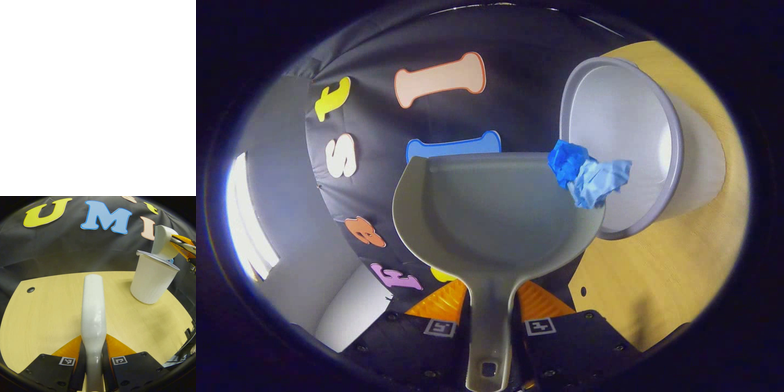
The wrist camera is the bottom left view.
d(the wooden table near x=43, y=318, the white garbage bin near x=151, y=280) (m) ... 0.497
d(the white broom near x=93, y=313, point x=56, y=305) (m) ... 0.295
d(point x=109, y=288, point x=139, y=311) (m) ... 0.223
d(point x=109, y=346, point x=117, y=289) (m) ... 0.435
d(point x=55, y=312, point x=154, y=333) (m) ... 0.440
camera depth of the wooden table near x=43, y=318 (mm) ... 290
